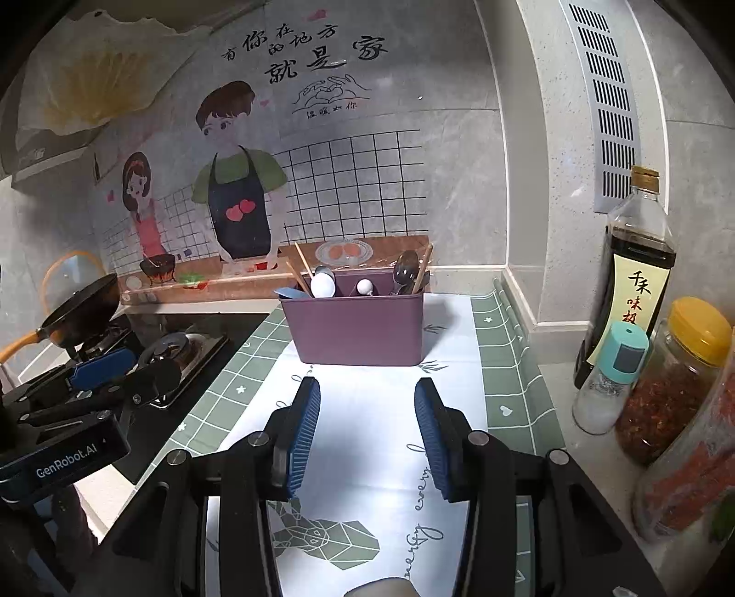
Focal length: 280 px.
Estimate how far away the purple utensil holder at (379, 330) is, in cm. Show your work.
Real span ≈ 17.7 cm
Opposite edges: (286, 317), (422, 317)
Span in the image = 422 - 286 = 136 px
Distance from the camera = focal length × real span / span in the image = 280 × 17.7 / 136 = 36.4 cm
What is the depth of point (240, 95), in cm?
40.5
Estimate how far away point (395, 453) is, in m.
0.26
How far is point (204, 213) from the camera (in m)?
0.56
